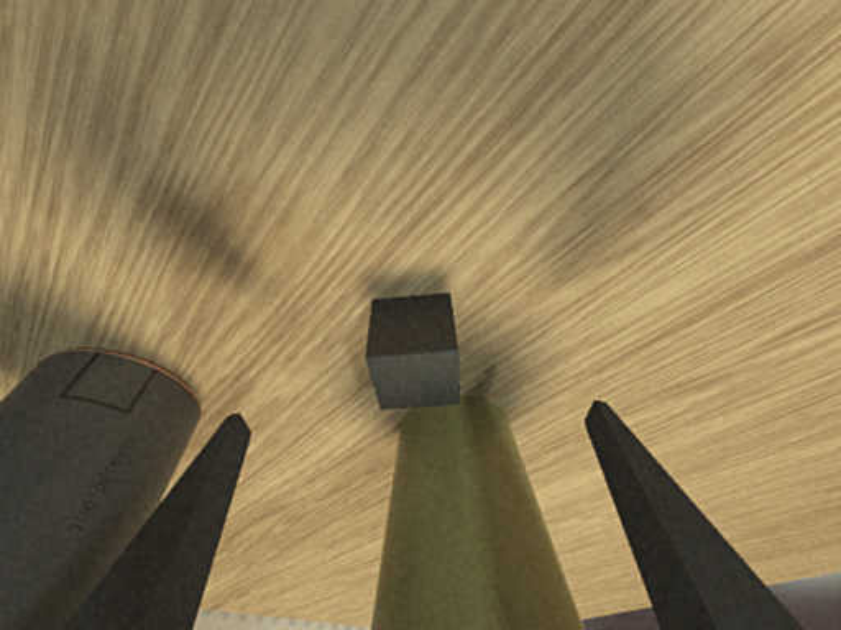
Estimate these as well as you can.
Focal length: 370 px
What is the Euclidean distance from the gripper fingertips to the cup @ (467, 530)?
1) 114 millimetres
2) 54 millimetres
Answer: 2) 54 millimetres
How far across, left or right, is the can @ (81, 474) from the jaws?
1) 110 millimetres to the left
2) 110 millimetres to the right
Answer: 1) 110 millimetres to the left
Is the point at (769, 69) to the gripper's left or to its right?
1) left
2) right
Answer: 2) right
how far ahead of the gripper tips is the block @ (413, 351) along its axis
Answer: 18 millimetres
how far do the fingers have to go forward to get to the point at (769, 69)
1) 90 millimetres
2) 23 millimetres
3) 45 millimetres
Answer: 3) 45 millimetres
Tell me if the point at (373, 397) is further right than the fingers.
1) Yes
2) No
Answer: 2) No
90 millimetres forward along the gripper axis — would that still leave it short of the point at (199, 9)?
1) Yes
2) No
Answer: 2) No
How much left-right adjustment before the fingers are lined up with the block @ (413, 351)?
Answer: 1 millimetre to the left
